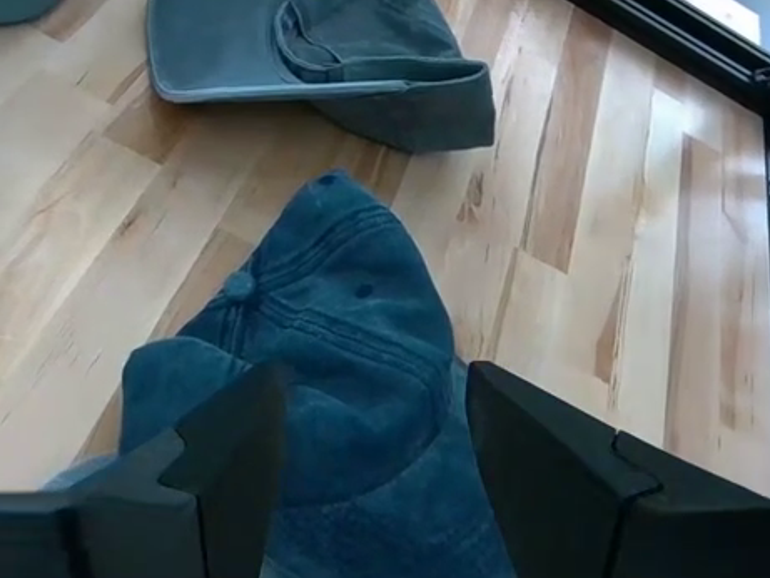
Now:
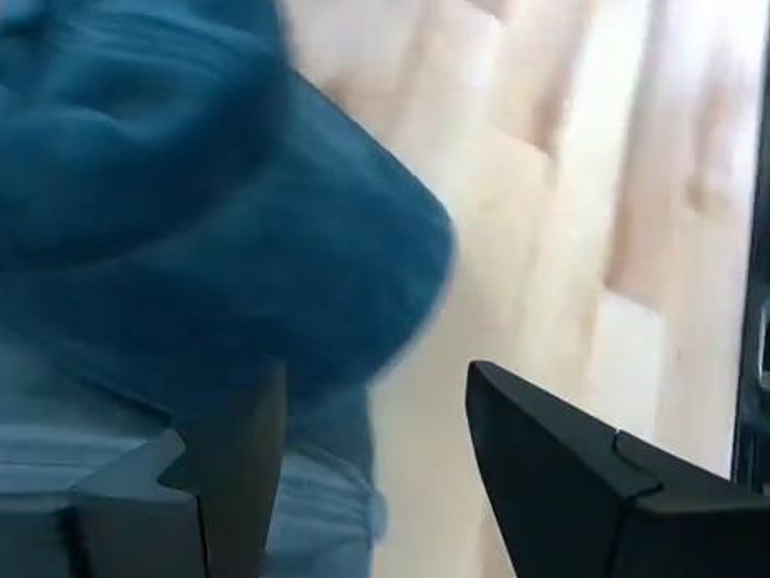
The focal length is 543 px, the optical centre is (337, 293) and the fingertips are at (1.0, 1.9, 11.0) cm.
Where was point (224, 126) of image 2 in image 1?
[422, 414]
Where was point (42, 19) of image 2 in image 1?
[257, 295]
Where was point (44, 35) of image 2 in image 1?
[259, 306]
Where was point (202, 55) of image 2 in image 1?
[401, 361]
